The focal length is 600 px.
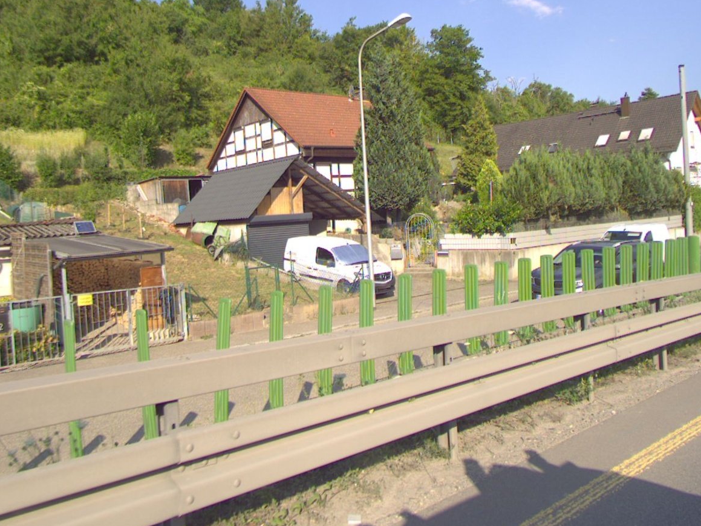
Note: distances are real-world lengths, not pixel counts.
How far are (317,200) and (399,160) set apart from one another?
430 cm

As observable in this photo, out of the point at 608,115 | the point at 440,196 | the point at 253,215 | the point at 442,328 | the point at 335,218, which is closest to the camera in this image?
the point at 442,328

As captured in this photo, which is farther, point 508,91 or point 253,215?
point 508,91

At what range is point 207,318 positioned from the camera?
541 inches

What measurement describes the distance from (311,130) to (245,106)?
17.4ft

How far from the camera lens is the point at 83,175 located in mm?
31632

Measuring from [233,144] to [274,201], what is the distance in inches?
576

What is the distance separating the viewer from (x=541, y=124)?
5396 cm

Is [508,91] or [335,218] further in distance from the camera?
[508,91]

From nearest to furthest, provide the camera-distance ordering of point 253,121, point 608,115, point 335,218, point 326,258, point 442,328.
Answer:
1. point 442,328
2. point 326,258
3. point 335,218
4. point 253,121
5. point 608,115

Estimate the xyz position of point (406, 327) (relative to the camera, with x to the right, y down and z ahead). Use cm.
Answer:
(127, 143, 1434)

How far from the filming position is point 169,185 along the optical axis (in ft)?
93.6

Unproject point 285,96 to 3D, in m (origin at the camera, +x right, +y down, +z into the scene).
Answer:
(-3.84, -9.44, 34.75)

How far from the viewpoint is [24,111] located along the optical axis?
38.1 m

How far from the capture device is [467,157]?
40.2 m

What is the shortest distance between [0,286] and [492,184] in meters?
28.5

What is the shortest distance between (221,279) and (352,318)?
17.8ft

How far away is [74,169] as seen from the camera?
32518 millimetres

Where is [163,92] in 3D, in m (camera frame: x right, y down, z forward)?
(-14.39, -12.57, 44.31)

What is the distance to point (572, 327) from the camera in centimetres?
940

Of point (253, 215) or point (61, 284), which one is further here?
point (253, 215)

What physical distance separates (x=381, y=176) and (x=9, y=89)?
31.3 meters

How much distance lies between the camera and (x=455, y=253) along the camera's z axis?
24012mm
